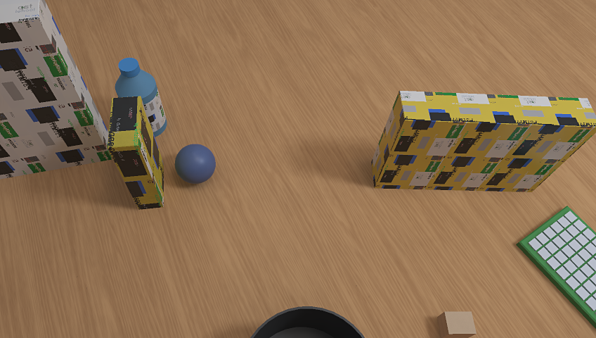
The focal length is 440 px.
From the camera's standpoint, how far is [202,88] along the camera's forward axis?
2.836ft

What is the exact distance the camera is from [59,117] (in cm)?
64.7

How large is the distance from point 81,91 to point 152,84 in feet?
0.357

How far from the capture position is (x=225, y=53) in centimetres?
92.1

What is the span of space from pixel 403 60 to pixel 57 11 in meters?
0.756

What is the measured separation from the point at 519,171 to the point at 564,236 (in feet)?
0.433

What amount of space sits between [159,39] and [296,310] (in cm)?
65.5

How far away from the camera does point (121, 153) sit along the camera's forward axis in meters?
0.582

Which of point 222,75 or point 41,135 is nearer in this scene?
point 41,135

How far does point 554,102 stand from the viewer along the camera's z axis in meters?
0.648

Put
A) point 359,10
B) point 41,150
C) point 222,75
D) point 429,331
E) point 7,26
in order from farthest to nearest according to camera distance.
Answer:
point 359,10, point 222,75, point 41,150, point 429,331, point 7,26

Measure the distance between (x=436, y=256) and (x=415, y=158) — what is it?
164 mm

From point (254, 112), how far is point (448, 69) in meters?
0.434

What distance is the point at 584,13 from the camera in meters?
1.085

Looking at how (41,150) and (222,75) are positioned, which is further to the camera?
(222,75)

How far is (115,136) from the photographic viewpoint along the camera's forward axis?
22.69 inches

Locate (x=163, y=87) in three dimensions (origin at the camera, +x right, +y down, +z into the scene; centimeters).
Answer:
(-26.4, -15.9, 85.8)

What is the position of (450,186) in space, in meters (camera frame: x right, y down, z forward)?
(0.269, 0.032, 0.770)

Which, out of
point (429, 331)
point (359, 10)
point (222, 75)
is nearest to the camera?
point (429, 331)

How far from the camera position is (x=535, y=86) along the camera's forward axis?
3.070ft

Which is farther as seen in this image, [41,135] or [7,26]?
[41,135]

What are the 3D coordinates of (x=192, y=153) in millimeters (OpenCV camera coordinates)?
(-170, -25, 703)

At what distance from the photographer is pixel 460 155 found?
68.5 centimetres
